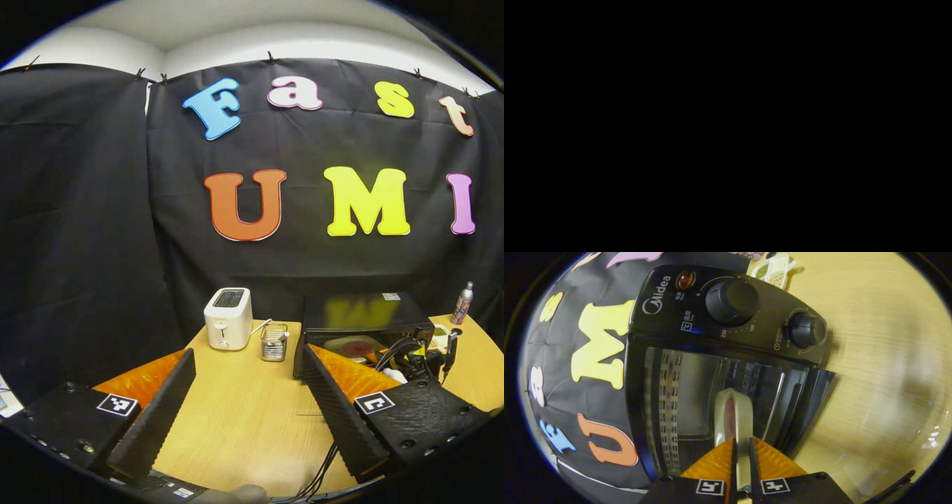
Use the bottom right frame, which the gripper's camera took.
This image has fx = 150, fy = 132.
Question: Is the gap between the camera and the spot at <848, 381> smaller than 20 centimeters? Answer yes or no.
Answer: Yes.

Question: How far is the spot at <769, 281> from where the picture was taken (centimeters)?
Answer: Approx. 24.9 centimeters.

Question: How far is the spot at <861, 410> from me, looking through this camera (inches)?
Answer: Approx. 4.4 inches.

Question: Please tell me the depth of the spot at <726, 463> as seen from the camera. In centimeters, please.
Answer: Approx. 9.0 centimeters.

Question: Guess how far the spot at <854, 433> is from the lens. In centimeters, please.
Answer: Approx. 11.1 centimeters.

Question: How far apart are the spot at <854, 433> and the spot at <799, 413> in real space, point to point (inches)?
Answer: Approx. 3.1 inches.

